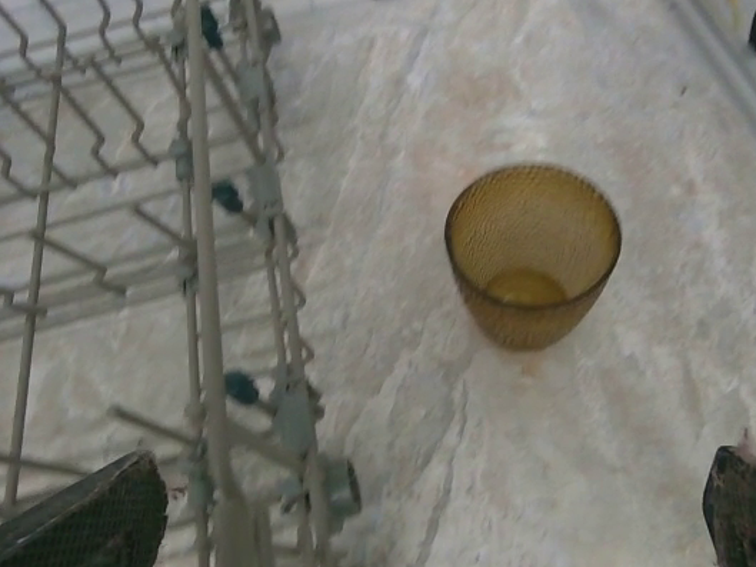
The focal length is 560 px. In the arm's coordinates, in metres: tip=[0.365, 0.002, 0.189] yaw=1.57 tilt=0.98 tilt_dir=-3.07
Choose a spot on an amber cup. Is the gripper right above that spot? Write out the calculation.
Amber cup: pixel (530, 256)
Where the gripper would land: (474, 551)
Error right in the image ≈ 0.037 m
Error up in the image ≈ 0.144 m
Image right, in the arm's axes = (cos(yaw), sin(yaw)) = (cos(1.57), sin(1.57)) = (0.001, 1.000)
Image up, in the arm's axes = (-sin(yaw), cos(yaw)) = (-1.000, 0.001)
Move = error right × image right + error up × image up = 0.037 × (0.001, 1.000) + 0.144 × (-1.000, 0.001) = (-0.144, 0.037) m
Target = tip + move = (0.365, 0.002) + (-0.144, 0.037) = (0.221, 0.039) m
Distance to move = √((-0.144)² + 0.037²) = 0.149 m
Lined up (within 0.02 m)? 0.149 ≥ 0.02, so no
